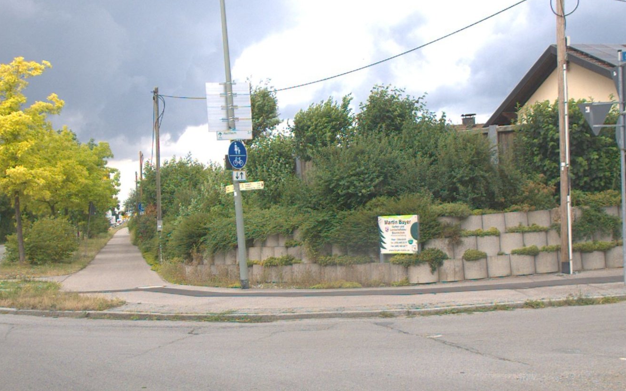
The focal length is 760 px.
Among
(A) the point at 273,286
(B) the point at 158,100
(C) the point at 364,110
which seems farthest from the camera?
(B) the point at 158,100

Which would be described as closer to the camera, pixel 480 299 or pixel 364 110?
pixel 480 299

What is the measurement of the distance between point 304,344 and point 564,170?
766 cm

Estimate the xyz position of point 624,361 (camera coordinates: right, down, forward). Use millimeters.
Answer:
(2974, 1513, 7398)

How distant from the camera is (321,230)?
16.7m

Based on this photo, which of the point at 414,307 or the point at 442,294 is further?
the point at 442,294

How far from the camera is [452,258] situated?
1476 cm

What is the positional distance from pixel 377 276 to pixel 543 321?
552cm

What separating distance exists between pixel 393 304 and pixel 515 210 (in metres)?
4.61

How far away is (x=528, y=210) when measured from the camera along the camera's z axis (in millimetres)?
15460

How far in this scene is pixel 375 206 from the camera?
1575 centimetres

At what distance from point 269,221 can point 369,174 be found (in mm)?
3341

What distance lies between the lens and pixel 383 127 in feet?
57.1

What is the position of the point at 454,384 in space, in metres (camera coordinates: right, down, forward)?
(1.24, 1.58, 6.73)

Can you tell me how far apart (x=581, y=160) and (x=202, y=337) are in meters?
9.45

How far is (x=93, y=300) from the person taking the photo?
46.9 ft

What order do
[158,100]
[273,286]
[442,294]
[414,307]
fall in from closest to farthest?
[414,307], [442,294], [273,286], [158,100]

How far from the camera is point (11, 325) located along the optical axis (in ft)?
41.6

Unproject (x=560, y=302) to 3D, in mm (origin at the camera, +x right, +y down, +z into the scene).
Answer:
(3761, 1555, 11744)

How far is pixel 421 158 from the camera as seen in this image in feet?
52.4

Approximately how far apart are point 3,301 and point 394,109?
9588 mm

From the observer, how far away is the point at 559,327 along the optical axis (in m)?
9.54

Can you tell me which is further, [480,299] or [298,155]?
[298,155]
